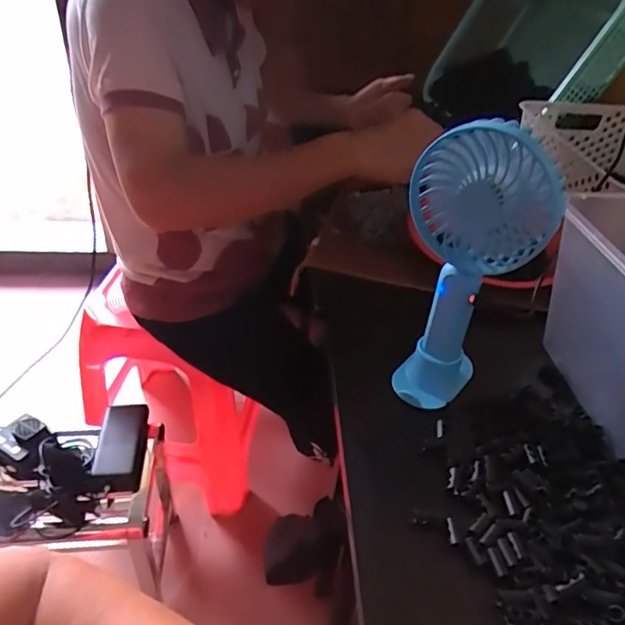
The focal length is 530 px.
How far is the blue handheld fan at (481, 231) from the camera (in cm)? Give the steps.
Endpoints: (536, 138), (391, 386)
True size ≈ 21.1 cm
Size in the image = √((536 − 391)² + (386 − 138)²) = 287 px
Depth = focal length × true size ÷ size in the image = 530 × 21.1 ÷ 287 = 39.0 cm
